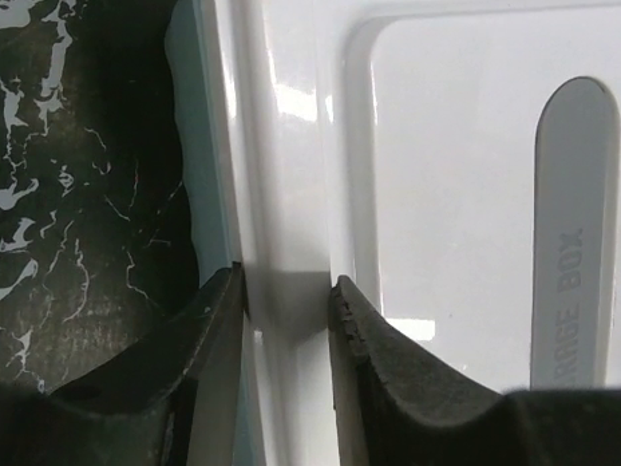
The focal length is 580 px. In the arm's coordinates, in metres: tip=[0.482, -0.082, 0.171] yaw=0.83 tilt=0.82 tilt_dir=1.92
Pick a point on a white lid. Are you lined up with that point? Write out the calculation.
White lid: at (411, 7)
Where the gripper would land, going straight down: (284, 283)
Error right in the image ≈ 0.031 m
Error up in the image ≈ 0.069 m
Image right, in the arm's axes = (cos(yaw), sin(yaw)) = (cos(0.83), sin(0.83)) = (0.675, 0.738)
Image up, in the arm's axes = (-sin(yaw), cos(yaw)) = (-0.738, 0.675)
Move = error right · image right + error up · image up = 0.031 · (0.675, 0.738) + 0.069 · (-0.738, 0.675) = (-0.030, 0.069) m
Goal = tip + move = (0.482, -0.082) + (-0.030, 0.069) = (0.452, -0.013) m
Distance to move = √((-0.030)² + 0.069²) = 0.075 m
Lined up (within 0.02 m)? 0.075 ≥ 0.02, so no
